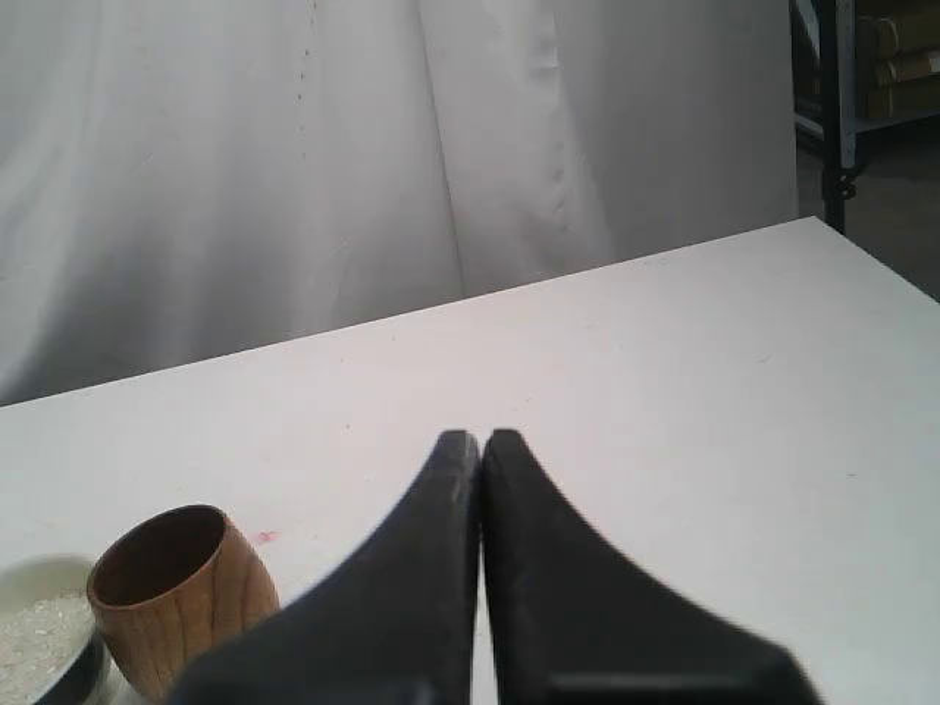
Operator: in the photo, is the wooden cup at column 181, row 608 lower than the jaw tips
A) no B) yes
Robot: B
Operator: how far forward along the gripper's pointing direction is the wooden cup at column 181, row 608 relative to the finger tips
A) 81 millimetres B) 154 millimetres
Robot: B
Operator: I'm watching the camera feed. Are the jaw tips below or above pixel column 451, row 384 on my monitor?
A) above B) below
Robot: B
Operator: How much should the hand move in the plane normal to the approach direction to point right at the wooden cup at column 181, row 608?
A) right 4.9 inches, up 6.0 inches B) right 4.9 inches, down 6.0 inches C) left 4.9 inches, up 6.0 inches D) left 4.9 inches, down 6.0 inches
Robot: D
